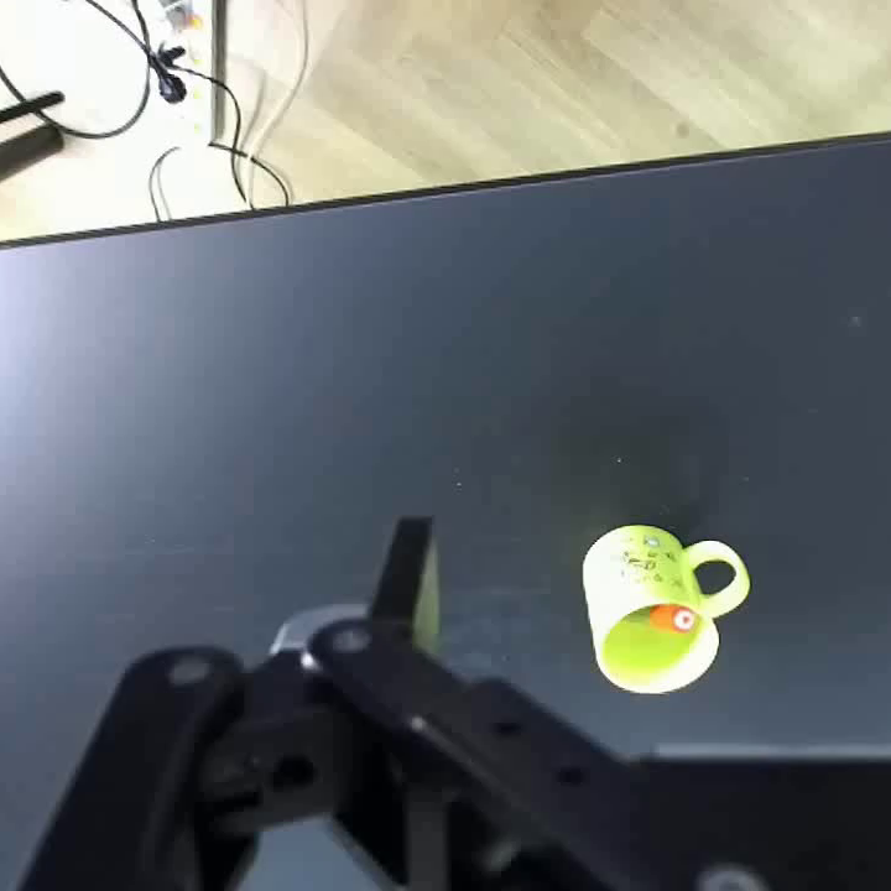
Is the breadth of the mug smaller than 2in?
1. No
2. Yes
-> 1
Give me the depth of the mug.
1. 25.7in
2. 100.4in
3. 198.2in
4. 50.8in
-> 1
